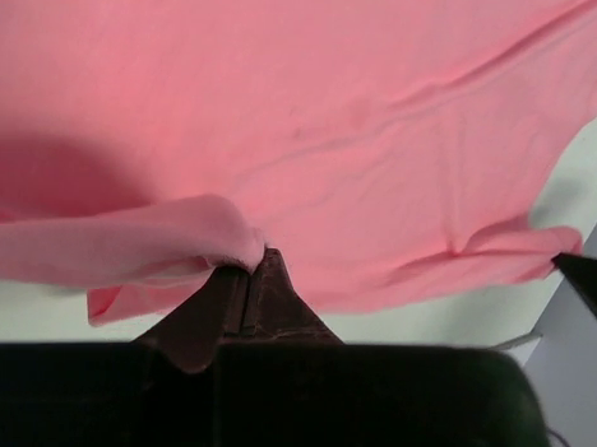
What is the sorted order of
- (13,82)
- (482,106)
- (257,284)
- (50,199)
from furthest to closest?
(482,106)
(50,199)
(13,82)
(257,284)

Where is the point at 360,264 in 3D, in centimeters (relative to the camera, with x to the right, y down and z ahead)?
(4.8, 3.1, 39.6)

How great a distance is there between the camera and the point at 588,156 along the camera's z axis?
569mm

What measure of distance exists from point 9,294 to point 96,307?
0.044m

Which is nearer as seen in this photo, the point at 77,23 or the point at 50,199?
the point at 77,23

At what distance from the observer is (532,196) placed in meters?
0.526

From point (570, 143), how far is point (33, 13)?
0.511 metres

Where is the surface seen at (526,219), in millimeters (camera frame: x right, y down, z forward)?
(241, -5, 543)

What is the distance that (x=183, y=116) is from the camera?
23.6cm

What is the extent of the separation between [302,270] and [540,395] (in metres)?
0.658

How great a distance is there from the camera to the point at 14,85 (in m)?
0.185

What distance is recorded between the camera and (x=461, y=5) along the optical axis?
0.314 meters

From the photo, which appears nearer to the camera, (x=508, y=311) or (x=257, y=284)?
(x=257, y=284)

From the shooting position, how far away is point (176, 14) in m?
0.208

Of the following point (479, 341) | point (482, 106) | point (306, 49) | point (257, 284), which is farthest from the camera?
point (479, 341)

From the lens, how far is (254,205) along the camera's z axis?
0.293 m

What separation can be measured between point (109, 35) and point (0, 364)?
7.59 inches

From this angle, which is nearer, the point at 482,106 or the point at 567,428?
the point at 482,106

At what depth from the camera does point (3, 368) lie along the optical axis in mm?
33

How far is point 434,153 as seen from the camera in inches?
14.84

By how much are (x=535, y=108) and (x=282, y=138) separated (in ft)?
0.884

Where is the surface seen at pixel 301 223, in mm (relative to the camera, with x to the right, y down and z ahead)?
(2, 0, 327)

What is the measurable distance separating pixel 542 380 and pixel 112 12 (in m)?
0.851
